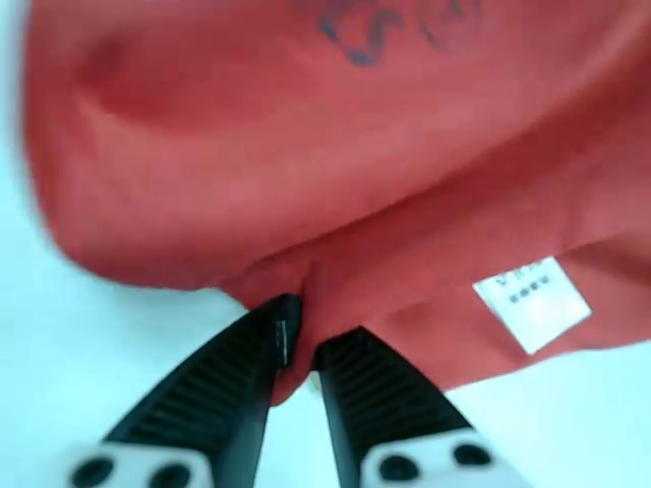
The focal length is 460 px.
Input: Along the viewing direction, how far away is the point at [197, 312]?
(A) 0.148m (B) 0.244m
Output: A
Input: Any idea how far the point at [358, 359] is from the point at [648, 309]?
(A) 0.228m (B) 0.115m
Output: B
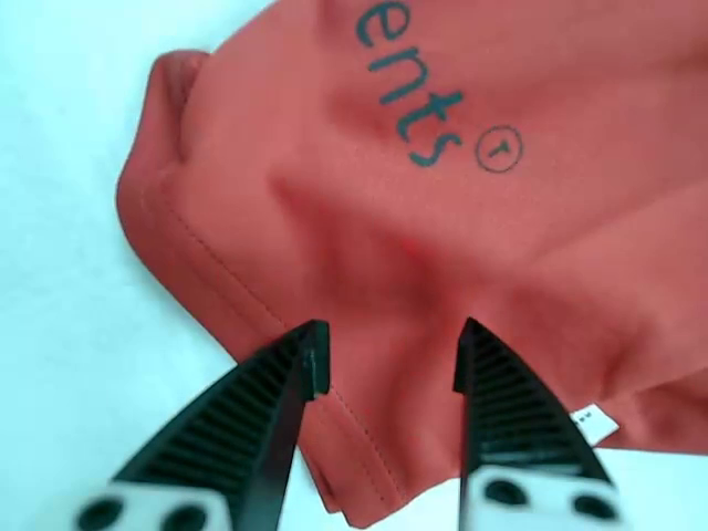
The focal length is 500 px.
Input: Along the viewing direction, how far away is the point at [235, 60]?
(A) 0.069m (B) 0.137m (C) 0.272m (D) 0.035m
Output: B
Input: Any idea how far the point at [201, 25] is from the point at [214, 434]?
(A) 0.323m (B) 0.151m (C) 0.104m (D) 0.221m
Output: C
